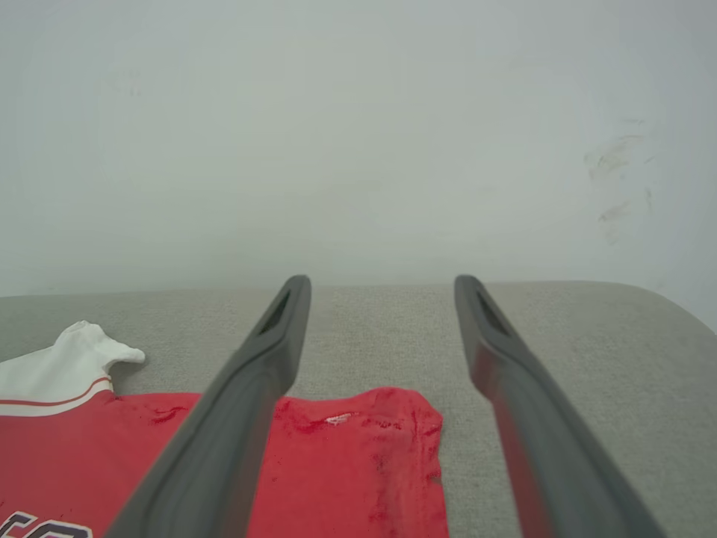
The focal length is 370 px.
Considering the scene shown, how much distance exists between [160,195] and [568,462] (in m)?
0.730

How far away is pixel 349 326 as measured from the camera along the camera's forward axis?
390 mm

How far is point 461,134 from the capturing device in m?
0.545

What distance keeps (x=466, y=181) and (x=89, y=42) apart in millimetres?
620

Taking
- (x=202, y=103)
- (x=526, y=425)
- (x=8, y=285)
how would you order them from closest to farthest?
1. (x=526, y=425)
2. (x=202, y=103)
3. (x=8, y=285)

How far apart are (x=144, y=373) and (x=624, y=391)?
0.421 metres

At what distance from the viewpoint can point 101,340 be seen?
0.391 metres

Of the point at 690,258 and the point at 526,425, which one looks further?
the point at 690,258

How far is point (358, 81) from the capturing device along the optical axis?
0.530m

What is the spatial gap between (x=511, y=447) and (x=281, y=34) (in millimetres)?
595

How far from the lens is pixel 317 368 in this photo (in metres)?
0.333

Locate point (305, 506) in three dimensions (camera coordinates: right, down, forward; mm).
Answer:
(-32, 144, 222)

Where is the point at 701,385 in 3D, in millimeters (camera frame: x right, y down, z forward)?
(284, 97, 278)

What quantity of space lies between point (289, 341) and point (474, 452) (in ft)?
0.714

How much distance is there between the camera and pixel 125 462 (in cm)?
26.2

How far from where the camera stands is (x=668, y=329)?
347 millimetres

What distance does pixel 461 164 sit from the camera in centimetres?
56.4

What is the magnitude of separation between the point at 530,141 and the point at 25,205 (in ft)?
3.008

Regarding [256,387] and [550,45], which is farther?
[550,45]

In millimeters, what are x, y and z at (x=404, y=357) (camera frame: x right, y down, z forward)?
(42, 82, 336)

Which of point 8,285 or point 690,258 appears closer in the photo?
point 690,258

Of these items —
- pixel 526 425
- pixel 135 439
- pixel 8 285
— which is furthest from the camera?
pixel 8 285

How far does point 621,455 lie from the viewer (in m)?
0.232
